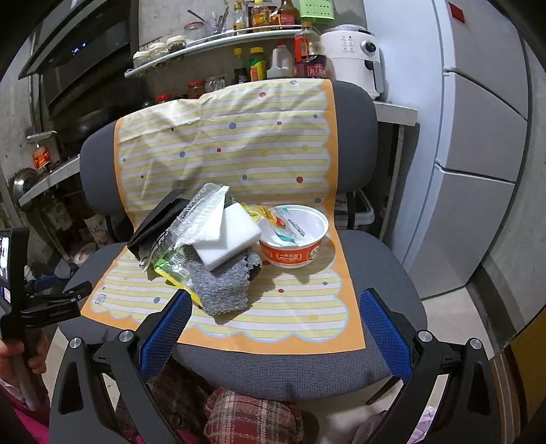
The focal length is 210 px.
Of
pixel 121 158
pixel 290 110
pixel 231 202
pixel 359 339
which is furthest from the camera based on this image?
pixel 121 158

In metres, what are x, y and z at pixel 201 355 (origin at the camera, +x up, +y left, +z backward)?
(-0.183, 0.110, -0.259)

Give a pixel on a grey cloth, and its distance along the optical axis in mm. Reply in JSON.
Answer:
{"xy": [222, 283], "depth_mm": 300}

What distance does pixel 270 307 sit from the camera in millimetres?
331

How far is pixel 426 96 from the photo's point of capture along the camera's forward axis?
1.233 feet

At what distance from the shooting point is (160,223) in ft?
1.21

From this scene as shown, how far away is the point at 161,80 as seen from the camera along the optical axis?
2.190 ft

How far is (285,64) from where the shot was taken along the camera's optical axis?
604mm

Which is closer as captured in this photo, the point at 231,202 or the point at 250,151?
the point at 231,202

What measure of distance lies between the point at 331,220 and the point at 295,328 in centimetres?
30.4

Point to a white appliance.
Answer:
[355,58]

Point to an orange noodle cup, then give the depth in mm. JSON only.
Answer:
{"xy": [295, 236], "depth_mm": 359}

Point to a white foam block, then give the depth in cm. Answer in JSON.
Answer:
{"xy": [229, 239], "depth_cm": 30.9}

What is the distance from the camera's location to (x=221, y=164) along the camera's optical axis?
44.1 centimetres

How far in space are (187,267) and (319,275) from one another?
0.767 feet

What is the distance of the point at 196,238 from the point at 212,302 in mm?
97

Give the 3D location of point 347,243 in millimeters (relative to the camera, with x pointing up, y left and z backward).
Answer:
(-26, -157, -443)

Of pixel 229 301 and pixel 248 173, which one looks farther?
pixel 248 173

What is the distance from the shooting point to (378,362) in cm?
22.9

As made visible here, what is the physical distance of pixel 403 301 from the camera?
299mm

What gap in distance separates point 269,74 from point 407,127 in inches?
20.85
